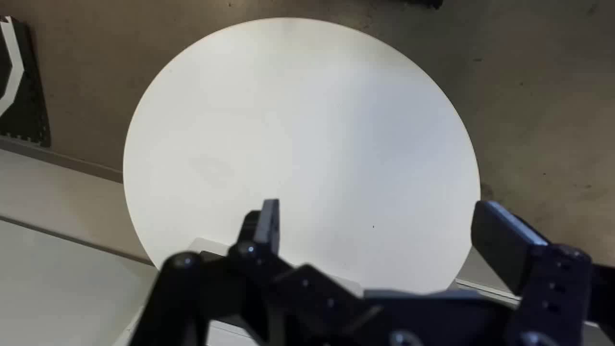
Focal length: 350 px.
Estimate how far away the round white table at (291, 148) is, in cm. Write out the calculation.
Real size ≈ 82.9 cm
Edges: (127, 133), (477, 166)
Size in pixels = sqrt((477 - 127)^2 + (166 - 133)^2) = 352 px
Depth = focal length * real size / size in pixels = 350 * 82.9 / 352 = 82.4 cm
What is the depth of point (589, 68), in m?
1.316
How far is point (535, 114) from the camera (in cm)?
139.9
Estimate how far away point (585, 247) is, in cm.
157.8
